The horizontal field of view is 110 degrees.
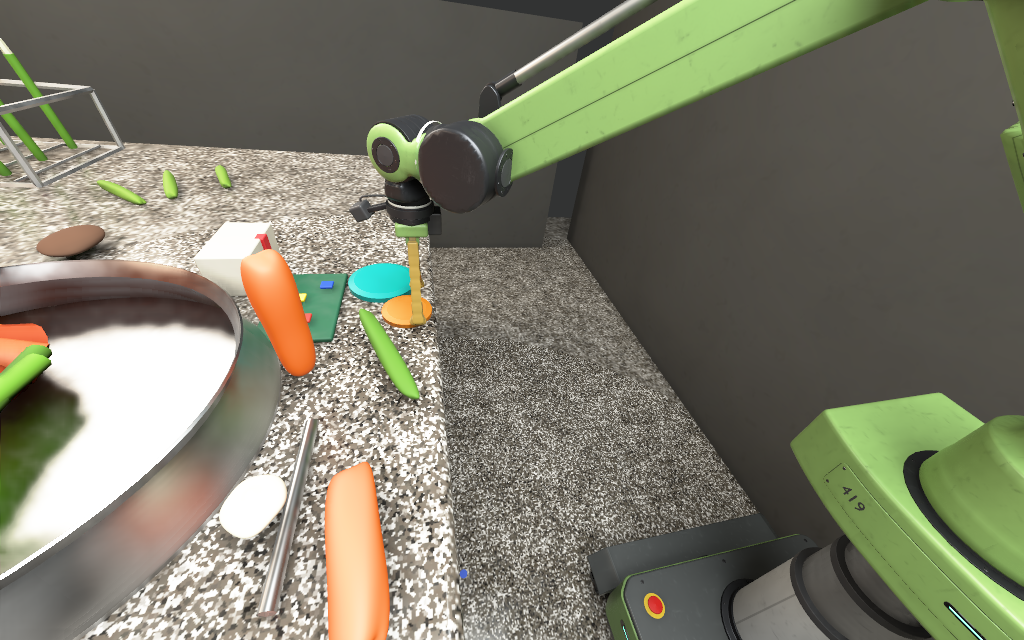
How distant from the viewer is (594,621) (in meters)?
0.99

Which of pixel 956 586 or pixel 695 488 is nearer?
pixel 956 586

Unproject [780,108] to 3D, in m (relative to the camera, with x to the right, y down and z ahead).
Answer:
(0.847, -0.668, 1.133)

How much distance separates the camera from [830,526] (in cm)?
105.0

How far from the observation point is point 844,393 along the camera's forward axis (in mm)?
997

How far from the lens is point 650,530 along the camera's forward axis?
118.9cm

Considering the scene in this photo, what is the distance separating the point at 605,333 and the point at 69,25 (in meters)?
2.74

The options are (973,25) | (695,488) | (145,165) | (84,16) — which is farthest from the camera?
(84,16)

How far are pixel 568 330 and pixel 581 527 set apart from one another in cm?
100.1

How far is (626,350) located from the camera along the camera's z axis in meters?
1.88

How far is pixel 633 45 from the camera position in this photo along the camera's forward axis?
0.34 meters

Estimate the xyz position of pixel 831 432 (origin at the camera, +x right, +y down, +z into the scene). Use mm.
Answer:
(481, 169, 541)

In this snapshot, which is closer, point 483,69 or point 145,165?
point 145,165

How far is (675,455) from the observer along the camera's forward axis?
142.1 centimetres

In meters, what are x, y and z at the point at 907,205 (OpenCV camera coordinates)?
(0.936, -0.271, 0.849)

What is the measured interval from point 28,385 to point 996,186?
63.69 inches

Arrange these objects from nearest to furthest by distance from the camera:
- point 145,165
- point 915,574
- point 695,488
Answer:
1. point 915,574
2. point 145,165
3. point 695,488

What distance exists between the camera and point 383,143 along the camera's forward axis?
0.45 meters

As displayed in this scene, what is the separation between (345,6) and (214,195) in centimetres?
129.4

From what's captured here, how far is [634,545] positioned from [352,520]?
946mm

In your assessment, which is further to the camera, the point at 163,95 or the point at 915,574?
the point at 163,95

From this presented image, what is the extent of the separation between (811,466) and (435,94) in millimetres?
2170

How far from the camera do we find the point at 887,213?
2.908ft
